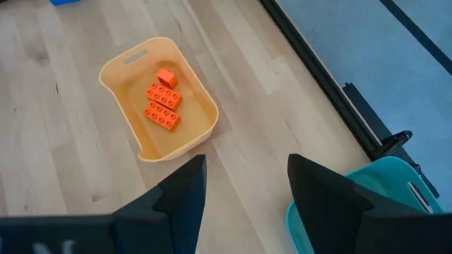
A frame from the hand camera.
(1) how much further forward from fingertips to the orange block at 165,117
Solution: About 312 millimeters, forward only.
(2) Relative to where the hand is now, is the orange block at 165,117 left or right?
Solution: Left, as far as I can tell.
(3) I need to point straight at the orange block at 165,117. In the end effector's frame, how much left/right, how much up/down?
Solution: You'd move 123 millimeters left and 80 millimeters down.
